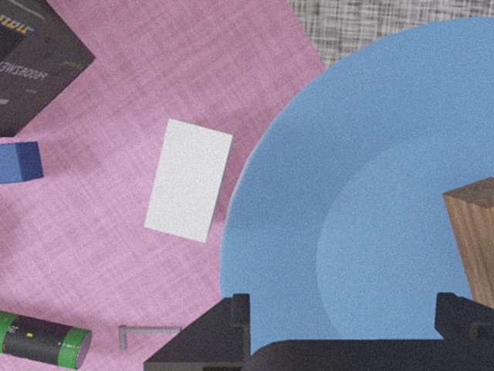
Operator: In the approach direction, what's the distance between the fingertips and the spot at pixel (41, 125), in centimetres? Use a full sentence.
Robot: Only counting the approach direction, the spot at pixel (41, 125) is forward of the fingertip plane by 7.2cm.
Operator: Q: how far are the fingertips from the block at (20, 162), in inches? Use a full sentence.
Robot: The gap from the gripper tips to the block at (20, 162) is around 6.5in.
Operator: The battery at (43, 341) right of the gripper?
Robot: No.
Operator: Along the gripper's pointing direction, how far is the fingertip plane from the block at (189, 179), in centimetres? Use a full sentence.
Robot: Depth-wise, along the approach, the block at (189, 179) lies in front of the fingers by 3.3cm.
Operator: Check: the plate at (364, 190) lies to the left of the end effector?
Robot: No.
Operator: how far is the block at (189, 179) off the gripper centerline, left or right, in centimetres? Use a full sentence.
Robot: The left/right displacement of the block at (189, 179) relative to the tool tip is 6.2cm to the left.
